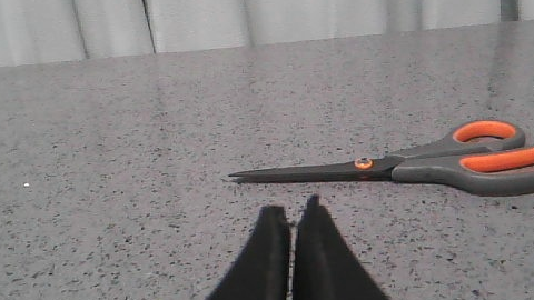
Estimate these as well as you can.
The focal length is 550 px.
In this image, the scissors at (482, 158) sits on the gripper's right.
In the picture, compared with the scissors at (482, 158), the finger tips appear lower.
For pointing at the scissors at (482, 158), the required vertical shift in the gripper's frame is down.
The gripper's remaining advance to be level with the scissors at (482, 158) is 18.7 cm.
